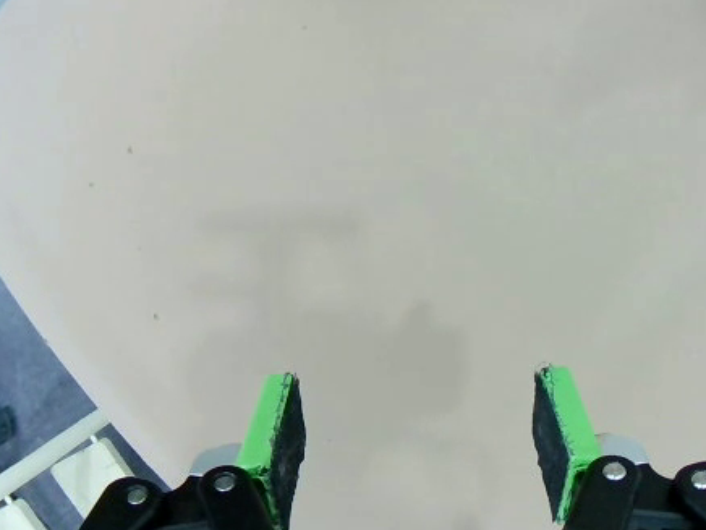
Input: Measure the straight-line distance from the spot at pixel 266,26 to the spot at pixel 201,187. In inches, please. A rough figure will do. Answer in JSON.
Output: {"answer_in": 4}
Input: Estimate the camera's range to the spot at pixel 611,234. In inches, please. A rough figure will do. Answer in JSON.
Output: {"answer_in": 11}
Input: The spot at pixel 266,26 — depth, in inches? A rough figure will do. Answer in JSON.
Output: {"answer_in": 11}
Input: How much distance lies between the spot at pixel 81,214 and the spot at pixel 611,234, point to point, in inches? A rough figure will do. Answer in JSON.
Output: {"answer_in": 12}
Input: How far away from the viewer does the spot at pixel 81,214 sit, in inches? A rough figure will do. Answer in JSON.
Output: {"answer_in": 12}
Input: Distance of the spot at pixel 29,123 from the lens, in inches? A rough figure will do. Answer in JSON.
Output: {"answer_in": 12}
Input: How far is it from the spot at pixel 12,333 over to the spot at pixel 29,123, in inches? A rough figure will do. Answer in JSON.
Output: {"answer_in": 45}
